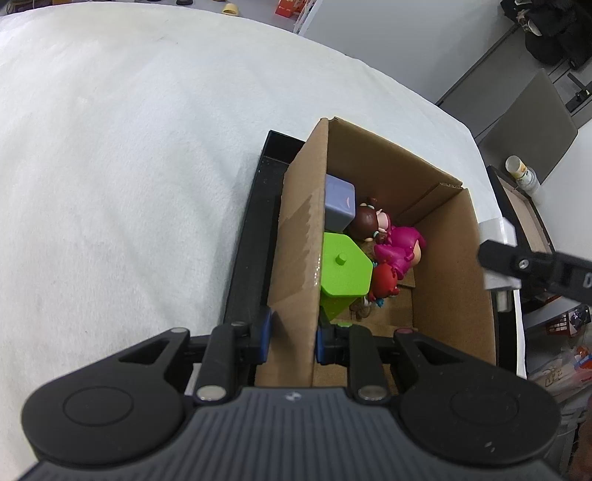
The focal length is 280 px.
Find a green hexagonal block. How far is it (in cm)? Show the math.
Pixel: (344, 265)
Edge pixels: (344, 310), (348, 236)
Span in pixels = sqrt((348 - 344)**2 + (310 - 236)**2) = 74 px
Real span ~ 5.3 cm
Depth = focal length * real span / span in pixels = 280 * 5.3 / 74 = 20.1 cm
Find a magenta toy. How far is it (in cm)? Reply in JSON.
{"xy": [400, 246], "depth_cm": 24.1}
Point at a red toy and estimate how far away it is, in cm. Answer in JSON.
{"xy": [385, 279], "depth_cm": 20.2}
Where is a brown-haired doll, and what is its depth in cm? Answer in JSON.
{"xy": [370, 220], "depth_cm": 24.3}
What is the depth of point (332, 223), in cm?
22.2
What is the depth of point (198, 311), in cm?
19.1
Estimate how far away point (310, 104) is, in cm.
34.7
